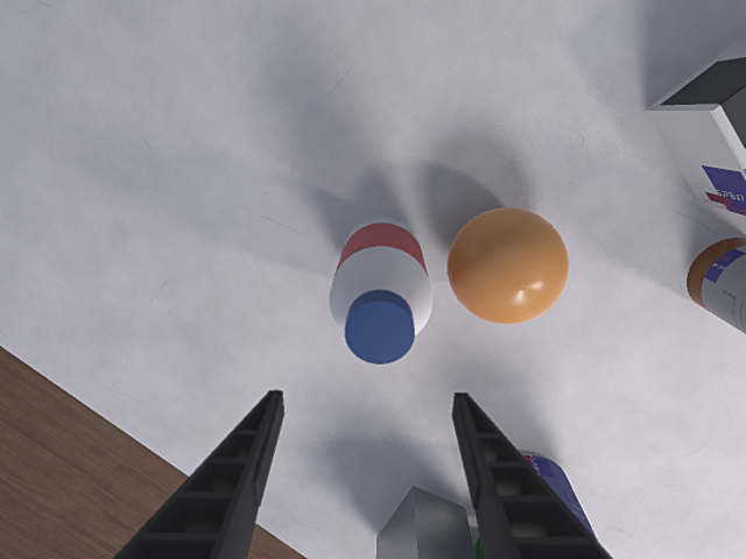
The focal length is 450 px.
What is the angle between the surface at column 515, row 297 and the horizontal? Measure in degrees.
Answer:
11
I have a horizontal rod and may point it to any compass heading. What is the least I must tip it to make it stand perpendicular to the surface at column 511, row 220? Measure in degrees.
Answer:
23
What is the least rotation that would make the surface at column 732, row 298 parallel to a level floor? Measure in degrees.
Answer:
90
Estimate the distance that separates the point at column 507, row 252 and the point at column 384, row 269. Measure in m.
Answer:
0.066
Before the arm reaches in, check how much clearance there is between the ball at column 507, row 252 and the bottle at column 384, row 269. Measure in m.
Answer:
0.013
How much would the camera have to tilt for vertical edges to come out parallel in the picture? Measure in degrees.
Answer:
69
